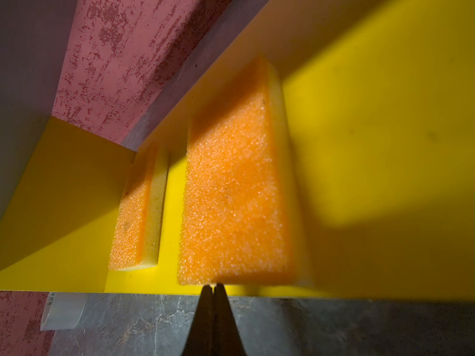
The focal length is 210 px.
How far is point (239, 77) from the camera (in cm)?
12.5
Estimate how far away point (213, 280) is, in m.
0.09
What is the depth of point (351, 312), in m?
0.08
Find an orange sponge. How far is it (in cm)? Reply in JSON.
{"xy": [241, 231], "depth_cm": 9.1}
